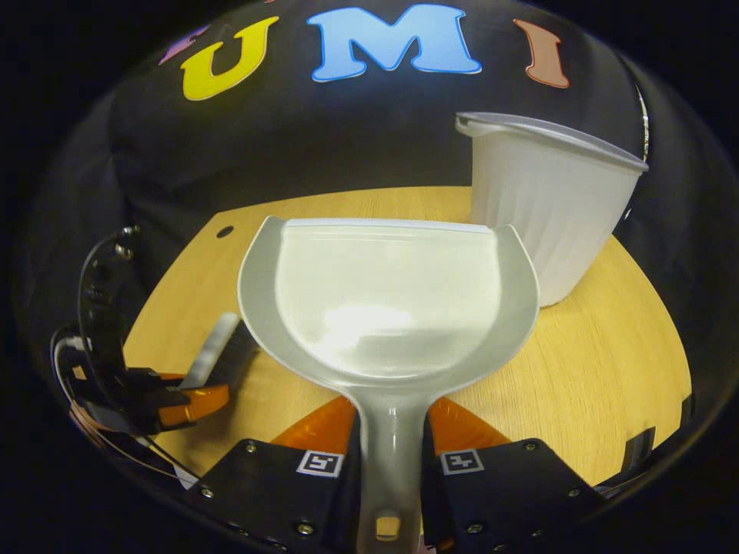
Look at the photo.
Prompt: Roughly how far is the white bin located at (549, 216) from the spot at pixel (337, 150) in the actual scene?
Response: Roughly 49.8cm.

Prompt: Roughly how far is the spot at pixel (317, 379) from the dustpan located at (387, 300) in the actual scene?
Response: Roughly 7.9cm.

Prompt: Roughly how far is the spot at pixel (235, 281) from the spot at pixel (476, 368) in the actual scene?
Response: Roughly 41.2cm.

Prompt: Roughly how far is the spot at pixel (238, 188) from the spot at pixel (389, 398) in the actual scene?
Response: Roughly 72.0cm.

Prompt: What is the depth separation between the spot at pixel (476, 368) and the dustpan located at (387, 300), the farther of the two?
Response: Roughly 4.8cm.

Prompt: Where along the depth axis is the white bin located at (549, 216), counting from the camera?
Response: Roughly 18.3cm.

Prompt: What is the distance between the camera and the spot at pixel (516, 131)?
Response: Roughly 14.7cm.

